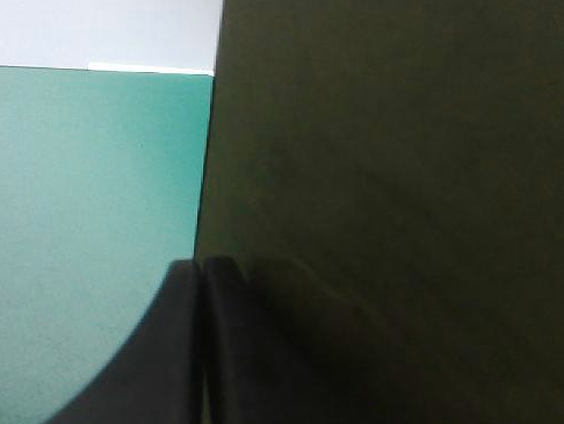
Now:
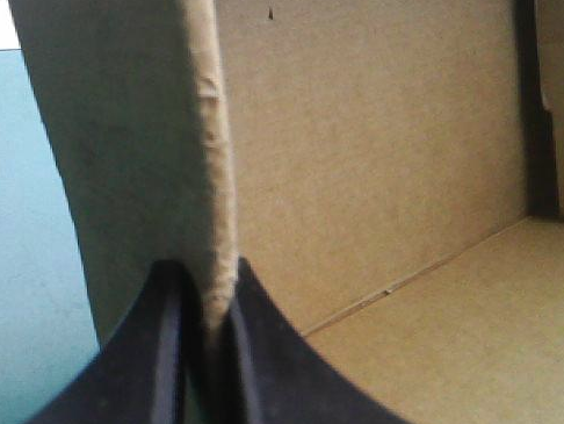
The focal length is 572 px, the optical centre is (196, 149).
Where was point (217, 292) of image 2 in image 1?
moved
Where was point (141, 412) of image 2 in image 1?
on the gripper
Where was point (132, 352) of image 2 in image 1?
on the gripper
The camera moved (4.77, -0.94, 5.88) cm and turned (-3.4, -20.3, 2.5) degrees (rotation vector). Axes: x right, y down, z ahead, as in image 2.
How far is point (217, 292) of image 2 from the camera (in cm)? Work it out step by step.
In image 1: it moved, so can't triangulate
Depth ≈ 10.1 cm
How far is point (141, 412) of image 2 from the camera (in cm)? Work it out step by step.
In image 1: it moves with the camera, so can't triangulate
Depth ≈ 6.6 cm
